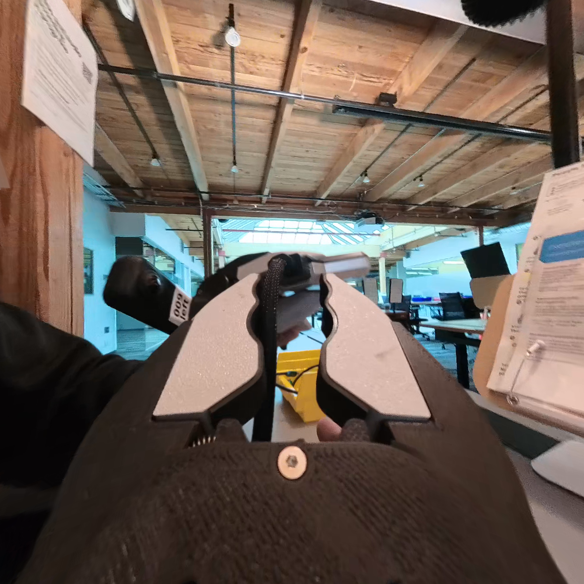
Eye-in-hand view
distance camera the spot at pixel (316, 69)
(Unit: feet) That's 8.7 ft.
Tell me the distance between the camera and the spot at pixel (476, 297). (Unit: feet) Its depth is about 6.1 ft.
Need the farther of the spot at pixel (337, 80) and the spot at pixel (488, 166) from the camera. The spot at pixel (488, 166) is the farther one.
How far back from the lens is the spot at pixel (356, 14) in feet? 7.0 ft.
